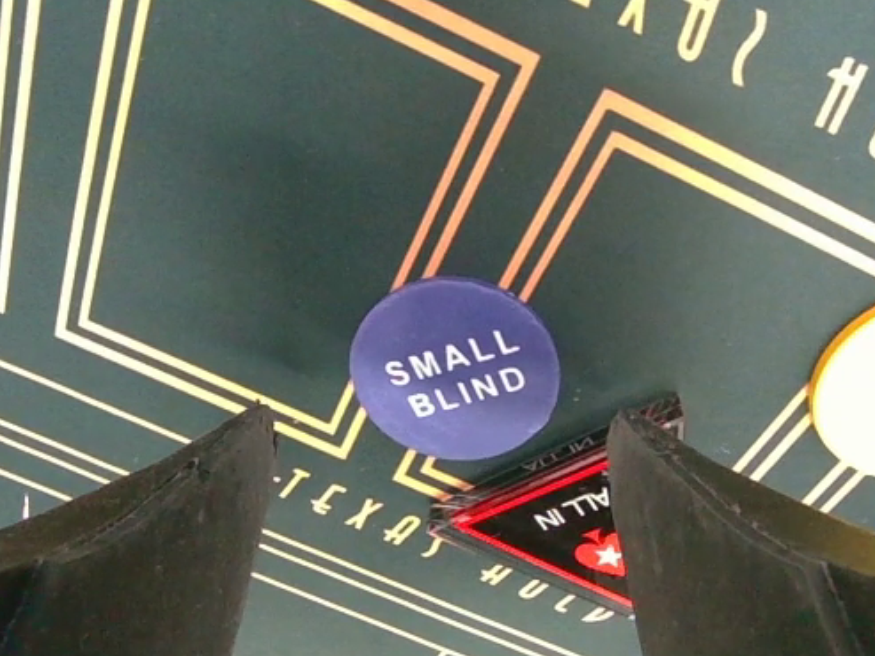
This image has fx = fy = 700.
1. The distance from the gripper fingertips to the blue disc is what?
1.6 centimetres
